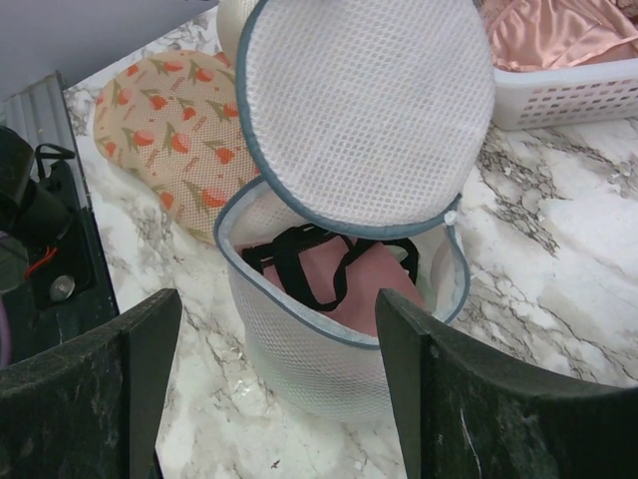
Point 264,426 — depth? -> 13.9 inches.
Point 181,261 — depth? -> 17.3 inches.
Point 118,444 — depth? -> 3.6 inches.
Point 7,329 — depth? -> 17.0 inches.
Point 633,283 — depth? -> 13.7 inches.
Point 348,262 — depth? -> 11.6 inches.
